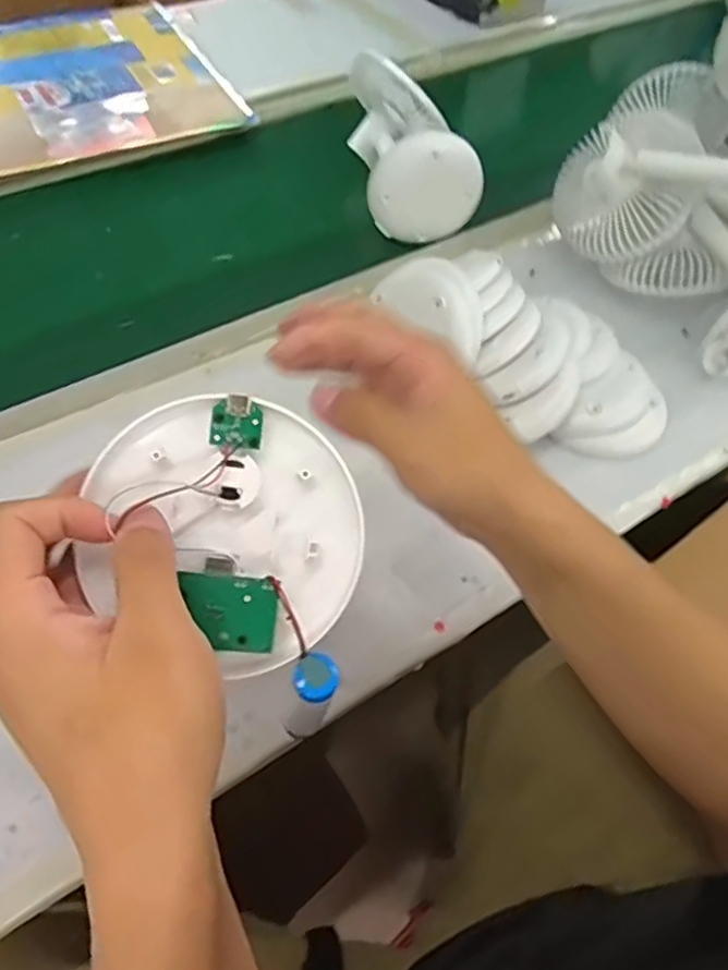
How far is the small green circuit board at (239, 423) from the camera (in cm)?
27.2
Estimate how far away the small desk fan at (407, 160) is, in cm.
73.0
